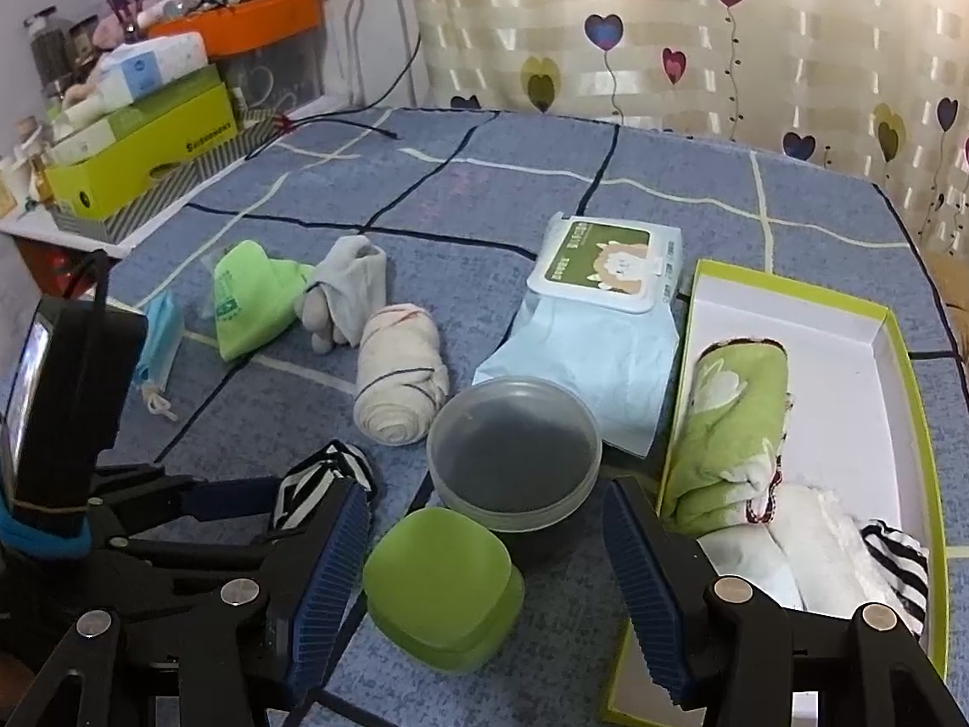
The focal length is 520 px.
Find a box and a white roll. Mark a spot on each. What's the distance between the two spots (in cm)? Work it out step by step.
Box: pixel (93, 188), depth ~ 50.1 cm
White roll: pixel (400, 379), depth ~ 25.7 cm
Difference in the image plane ~ 49.8 cm
Depth difference = 50.1 - 25.7 = 24.4 cm
Distance = sqrt(difference in the image plane**2 + depth difference**2) = sqrt(49.8**2 + 24.4**2) = 55.5 cm
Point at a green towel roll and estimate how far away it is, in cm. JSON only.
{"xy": [725, 456], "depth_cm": 19.7}
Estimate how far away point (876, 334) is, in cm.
29.4
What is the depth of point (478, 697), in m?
0.182
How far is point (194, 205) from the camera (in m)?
0.520
